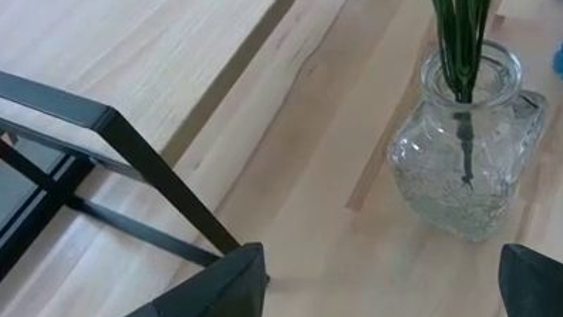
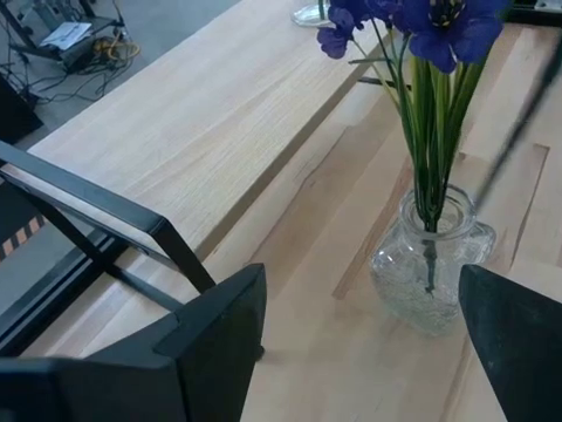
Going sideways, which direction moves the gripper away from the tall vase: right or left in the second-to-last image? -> left
